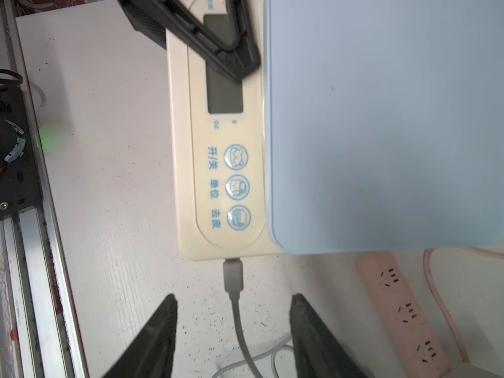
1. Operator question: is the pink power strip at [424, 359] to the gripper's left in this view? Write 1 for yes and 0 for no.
0
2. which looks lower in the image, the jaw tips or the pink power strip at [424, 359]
The pink power strip at [424, 359].
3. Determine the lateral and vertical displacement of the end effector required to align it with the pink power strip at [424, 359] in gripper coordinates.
23.2 centimeters right, then 21.4 centimeters down.
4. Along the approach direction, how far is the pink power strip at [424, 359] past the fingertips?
About 8.7 centimeters.
